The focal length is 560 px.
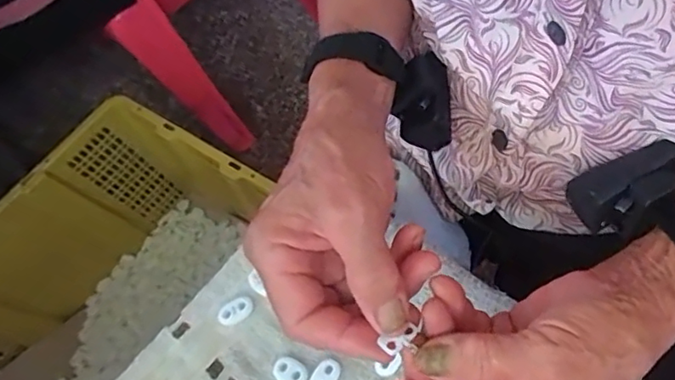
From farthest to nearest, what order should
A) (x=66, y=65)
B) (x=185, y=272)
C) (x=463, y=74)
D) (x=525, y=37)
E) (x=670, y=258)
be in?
(x=66, y=65) > (x=185, y=272) > (x=463, y=74) > (x=525, y=37) > (x=670, y=258)

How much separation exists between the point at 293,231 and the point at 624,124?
0.21 metres

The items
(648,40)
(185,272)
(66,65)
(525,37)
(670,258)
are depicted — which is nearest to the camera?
(648,40)

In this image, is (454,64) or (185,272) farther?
(185,272)

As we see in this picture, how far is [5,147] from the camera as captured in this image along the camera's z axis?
1.17 metres

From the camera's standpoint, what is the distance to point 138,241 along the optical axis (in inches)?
39.76

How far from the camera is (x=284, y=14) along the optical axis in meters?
1.18

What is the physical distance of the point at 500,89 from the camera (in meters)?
0.33

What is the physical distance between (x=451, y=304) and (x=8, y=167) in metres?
1.13

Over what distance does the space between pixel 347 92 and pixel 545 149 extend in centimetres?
13.8

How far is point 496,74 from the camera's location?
1.085ft

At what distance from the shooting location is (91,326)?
0.97 m

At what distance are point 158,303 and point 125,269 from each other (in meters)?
0.10

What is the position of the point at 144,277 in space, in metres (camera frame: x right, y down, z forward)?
(-0.287, 0.130, 0.975)

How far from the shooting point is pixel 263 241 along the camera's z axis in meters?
0.28

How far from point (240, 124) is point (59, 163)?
0.896 feet

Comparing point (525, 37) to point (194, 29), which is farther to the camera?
point (194, 29)

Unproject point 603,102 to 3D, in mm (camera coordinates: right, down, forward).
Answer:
(153, -50, 295)

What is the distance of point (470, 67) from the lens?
351 millimetres

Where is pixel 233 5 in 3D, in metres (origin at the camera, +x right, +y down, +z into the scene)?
(-0.213, -0.397, 1.224)

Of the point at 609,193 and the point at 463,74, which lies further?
the point at 463,74

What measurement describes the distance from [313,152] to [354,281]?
6.7 cm

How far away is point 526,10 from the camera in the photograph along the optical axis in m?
0.29
